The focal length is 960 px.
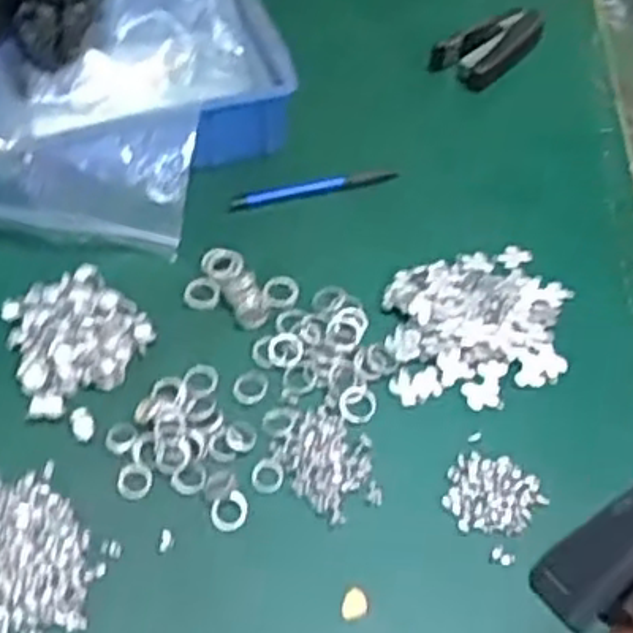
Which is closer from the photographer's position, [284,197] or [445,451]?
[445,451]

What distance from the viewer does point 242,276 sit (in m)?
0.703

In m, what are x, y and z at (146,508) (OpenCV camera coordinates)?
(-0.107, 0.121, 0.606)

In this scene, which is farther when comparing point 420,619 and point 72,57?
point 72,57

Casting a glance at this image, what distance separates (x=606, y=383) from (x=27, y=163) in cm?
44.8

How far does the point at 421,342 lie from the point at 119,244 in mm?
246

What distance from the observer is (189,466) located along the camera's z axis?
0.620 meters

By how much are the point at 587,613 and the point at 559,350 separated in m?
0.289

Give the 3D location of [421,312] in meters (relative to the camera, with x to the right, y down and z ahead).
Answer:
(0.076, -0.003, 0.689)

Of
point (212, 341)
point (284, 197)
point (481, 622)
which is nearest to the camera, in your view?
point (481, 622)

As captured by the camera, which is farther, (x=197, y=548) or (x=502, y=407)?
(x=502, y=407)

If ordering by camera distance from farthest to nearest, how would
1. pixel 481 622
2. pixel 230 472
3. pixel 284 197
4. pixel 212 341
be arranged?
pixel 284 197 → pixel 212 341 → pixel 230 472 → pixel 481 622

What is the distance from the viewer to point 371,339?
2.227ft

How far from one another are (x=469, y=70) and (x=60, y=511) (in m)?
0.537

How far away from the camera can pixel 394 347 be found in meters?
0.676

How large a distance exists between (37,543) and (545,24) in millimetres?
650

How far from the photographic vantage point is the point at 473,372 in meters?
0.662

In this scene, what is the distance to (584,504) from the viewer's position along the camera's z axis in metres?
0.605

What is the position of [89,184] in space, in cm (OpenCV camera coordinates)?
(-17.0, -9.9, 71.6)

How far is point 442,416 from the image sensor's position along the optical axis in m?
0.645

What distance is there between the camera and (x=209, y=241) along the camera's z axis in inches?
30.30

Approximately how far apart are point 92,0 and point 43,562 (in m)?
0.454

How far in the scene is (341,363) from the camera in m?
0.658
